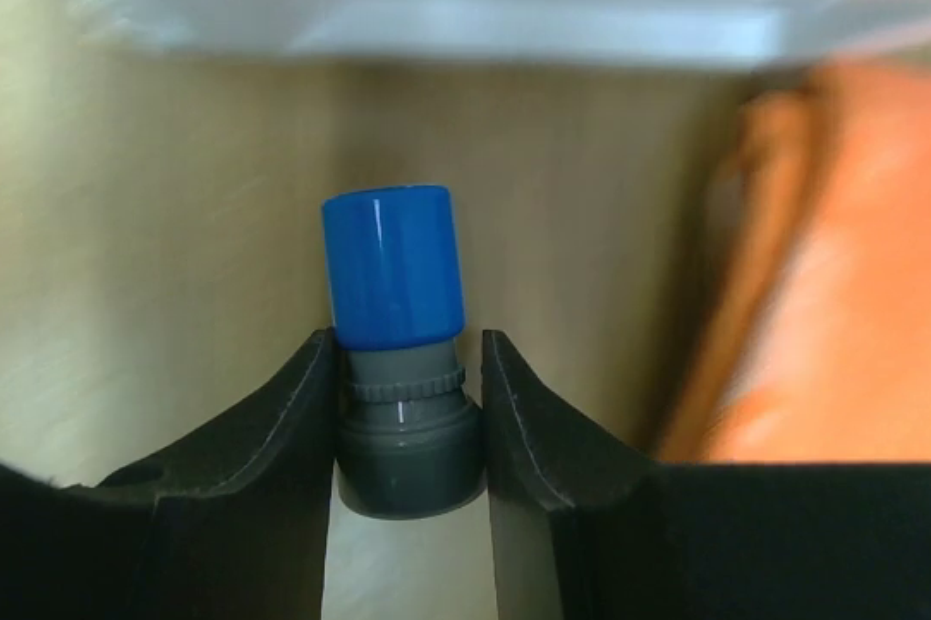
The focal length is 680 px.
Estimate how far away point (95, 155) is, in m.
0.142
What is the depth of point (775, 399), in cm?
13.6
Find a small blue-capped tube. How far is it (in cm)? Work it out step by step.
Pixel: (409, 430)
Endpoints: (392, 188), (414, 515)
Size in pixels = sqrt((414 - 392)^2 + (515 - 188)^2) = 328 px
Actual size: about 6.2 cm
Depth = focal length * actual size / size in pixels = 680 * 6.2 / 328 = 12.9 cm
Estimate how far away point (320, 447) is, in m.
0.116
